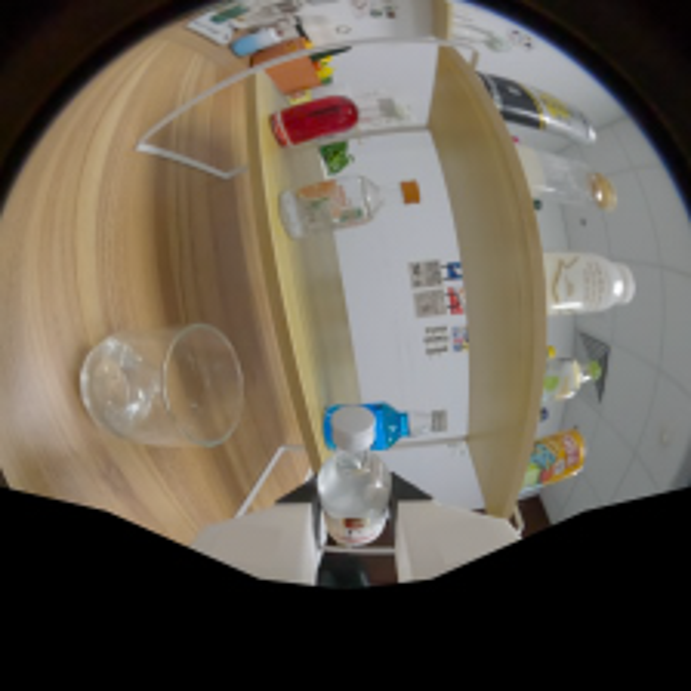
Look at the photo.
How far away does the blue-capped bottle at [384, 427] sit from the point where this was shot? Close to 0.200 m.
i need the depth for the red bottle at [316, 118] Roughly 0.146 m.
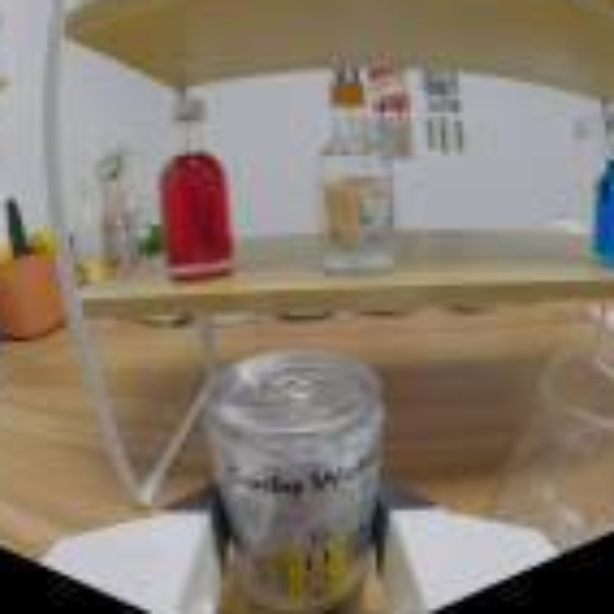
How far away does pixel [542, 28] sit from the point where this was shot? Close to 0.153 m.
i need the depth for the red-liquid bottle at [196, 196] Roughly 0.180 m.
